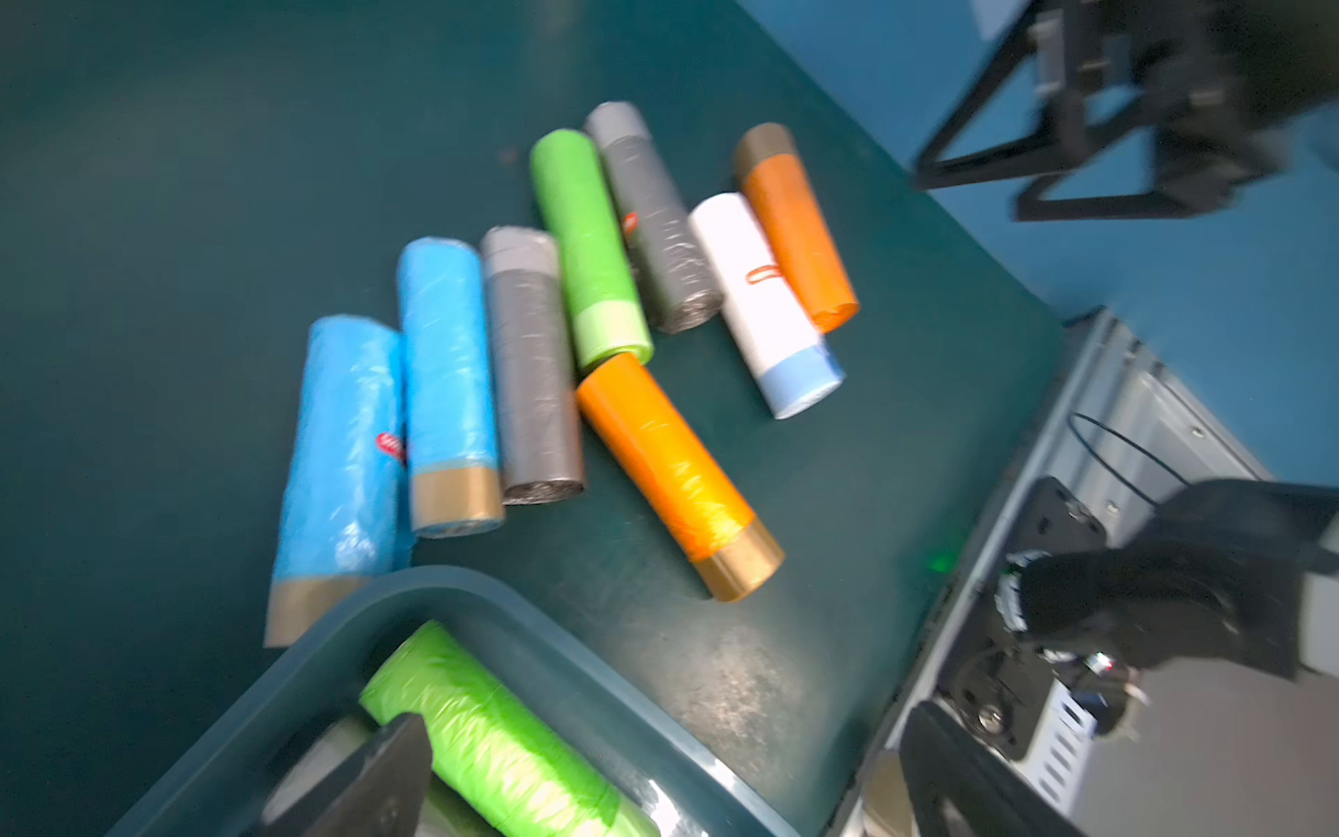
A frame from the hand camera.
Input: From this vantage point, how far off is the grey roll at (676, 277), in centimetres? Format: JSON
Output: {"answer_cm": 29.5}
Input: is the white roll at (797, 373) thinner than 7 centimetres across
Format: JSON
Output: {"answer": true}
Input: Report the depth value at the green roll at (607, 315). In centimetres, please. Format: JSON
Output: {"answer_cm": 27.4}
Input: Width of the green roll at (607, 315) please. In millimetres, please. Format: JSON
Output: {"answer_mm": 38}
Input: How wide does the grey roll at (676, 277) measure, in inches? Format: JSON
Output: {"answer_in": 1.6}
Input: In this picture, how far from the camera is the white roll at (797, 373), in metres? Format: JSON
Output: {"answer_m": 0.301}
